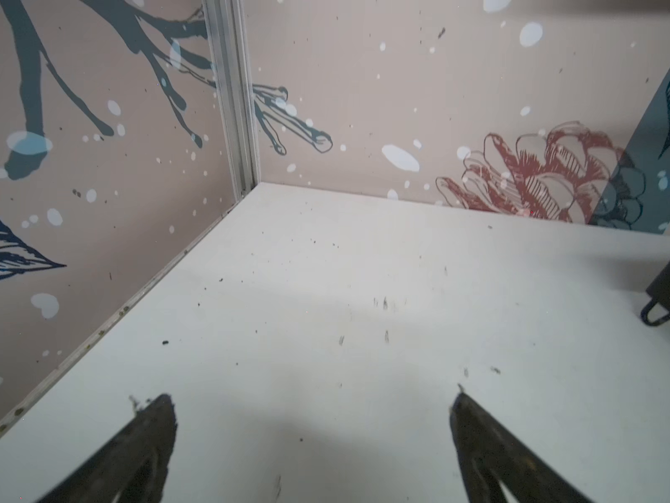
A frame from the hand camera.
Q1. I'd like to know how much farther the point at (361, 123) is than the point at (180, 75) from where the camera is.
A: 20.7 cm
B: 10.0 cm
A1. B

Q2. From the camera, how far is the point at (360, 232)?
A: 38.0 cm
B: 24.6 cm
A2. A

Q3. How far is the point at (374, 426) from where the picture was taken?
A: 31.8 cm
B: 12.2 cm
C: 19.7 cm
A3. C

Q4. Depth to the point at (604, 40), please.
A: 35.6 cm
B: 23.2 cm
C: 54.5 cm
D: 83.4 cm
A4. A

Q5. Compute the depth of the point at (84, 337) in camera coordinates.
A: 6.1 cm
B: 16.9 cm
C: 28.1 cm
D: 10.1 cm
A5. C

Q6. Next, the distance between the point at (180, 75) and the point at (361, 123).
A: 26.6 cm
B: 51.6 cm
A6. A

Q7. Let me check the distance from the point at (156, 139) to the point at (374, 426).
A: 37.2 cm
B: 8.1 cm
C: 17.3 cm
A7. A

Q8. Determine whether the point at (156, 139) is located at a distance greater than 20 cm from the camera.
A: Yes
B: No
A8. A

